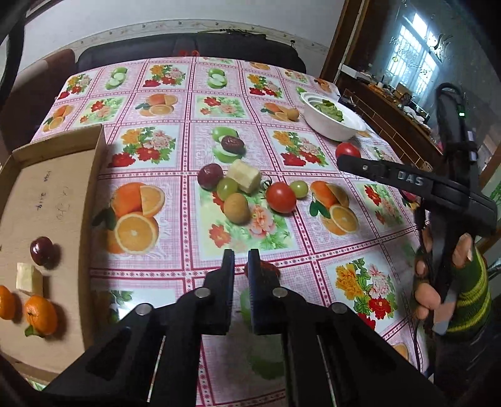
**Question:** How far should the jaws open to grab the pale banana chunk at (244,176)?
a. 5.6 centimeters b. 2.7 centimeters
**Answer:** b

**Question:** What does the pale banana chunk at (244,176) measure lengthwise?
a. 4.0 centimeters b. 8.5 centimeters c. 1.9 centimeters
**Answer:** a

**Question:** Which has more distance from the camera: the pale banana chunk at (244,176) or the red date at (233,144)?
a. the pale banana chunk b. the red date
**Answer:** b

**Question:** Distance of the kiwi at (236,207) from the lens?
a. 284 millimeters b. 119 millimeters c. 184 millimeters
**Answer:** c

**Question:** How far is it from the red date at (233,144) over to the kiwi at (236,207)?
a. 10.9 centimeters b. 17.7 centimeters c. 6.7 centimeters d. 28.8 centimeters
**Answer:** a

